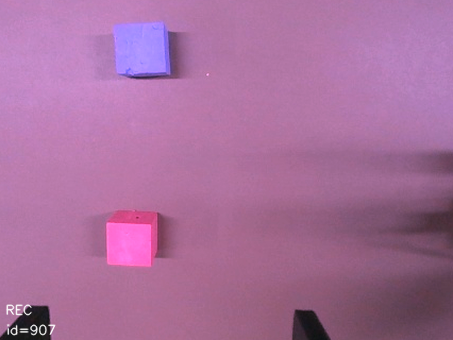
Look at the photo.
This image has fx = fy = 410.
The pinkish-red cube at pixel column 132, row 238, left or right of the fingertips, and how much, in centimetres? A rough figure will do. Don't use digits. eight centimetres left
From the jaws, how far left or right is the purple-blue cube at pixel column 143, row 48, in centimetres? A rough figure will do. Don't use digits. six centimetres left
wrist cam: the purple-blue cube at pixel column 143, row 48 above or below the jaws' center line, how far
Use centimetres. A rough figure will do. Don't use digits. nineteen centimetres up
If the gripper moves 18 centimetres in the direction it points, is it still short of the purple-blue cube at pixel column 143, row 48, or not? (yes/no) yes
